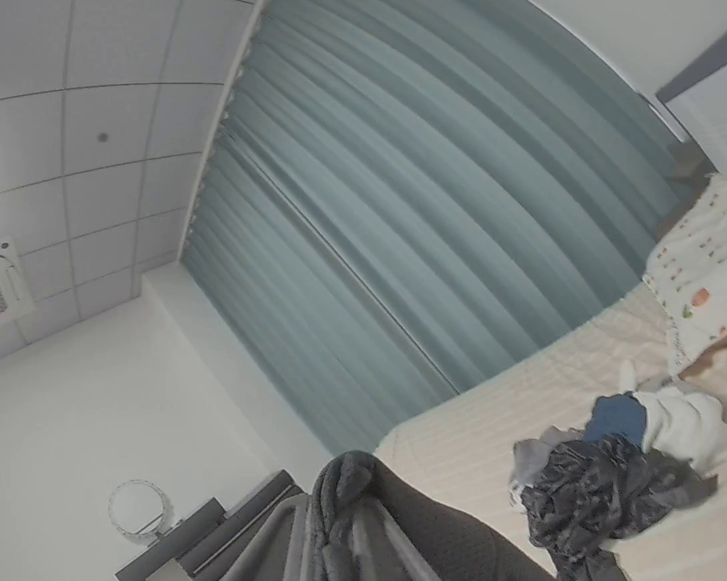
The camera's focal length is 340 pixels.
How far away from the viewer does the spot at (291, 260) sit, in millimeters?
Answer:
It's 2508 millimeters away.
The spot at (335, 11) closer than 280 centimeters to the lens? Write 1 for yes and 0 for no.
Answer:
1
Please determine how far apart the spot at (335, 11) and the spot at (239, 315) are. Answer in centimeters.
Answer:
259.0 centimeters
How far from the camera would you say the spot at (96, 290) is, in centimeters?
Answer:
Approximately 273.6 centimeters.
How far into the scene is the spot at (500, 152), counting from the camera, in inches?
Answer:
I'd estimate 60.6 inches.
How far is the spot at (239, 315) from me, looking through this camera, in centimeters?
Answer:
It's roughly 316.9 centimeters from the lens.
